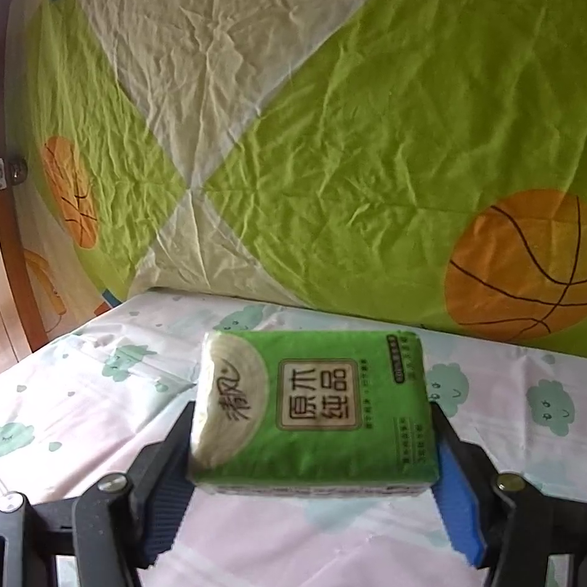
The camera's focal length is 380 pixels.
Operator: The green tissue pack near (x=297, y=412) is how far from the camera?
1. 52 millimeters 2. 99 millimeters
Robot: 2.
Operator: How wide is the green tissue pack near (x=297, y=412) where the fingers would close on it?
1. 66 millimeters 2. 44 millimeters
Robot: 1.
